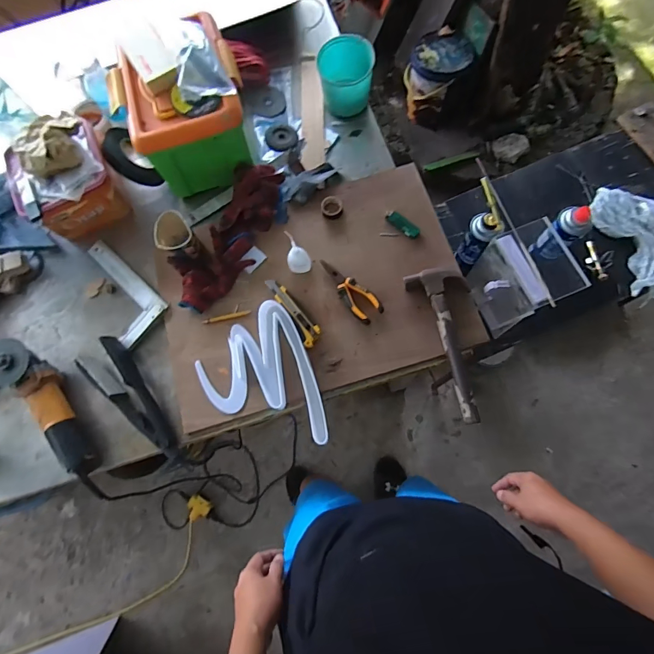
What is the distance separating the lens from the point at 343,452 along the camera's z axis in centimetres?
142.6

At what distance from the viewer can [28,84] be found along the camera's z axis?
0.92 metres

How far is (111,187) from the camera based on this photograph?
0.83m

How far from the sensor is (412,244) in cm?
81.4

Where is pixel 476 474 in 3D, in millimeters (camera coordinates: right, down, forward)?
(522, 517, 1393)

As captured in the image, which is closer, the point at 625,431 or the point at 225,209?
the point at 225,209

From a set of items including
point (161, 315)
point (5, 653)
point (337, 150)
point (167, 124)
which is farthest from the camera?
point (5, 653)

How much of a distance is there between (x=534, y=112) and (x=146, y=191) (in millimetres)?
1543

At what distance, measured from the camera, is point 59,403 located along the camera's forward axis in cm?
76.0

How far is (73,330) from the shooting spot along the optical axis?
845mm

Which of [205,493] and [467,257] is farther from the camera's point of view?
[205,493]

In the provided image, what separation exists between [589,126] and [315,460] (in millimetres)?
1661

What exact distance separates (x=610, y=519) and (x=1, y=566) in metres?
2.06

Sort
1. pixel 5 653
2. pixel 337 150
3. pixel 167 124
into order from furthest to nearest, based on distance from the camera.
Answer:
pixel 5 653
pixel 337 150
pixel 167 124

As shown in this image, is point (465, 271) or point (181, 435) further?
point (465, 271)

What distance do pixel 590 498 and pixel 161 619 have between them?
4.842ft

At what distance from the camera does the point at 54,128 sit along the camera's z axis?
74.9cm

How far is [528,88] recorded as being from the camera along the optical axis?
1571mm

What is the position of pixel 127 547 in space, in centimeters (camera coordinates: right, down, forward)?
(-68.3, 75.4, 136.4)

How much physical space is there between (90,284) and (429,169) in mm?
1220

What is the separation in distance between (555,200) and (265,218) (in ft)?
2.40

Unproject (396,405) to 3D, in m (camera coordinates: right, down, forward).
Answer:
(0.252, 0.283, 1.441)

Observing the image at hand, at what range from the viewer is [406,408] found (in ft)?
4.73
